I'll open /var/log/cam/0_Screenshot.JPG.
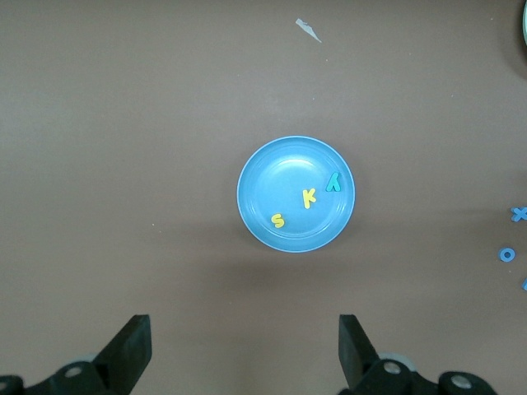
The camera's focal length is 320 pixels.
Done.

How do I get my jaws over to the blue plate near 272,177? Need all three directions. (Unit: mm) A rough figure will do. right 20 mm, up 69 mm, forward 394 mm
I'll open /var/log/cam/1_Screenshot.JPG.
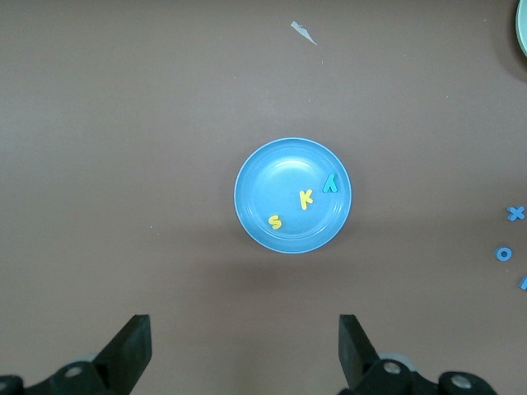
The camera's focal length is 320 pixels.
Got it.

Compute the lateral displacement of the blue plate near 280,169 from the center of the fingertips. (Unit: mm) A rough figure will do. right 34 mm
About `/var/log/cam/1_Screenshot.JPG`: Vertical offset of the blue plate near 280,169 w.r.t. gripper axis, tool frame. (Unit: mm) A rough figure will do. up 83 mm
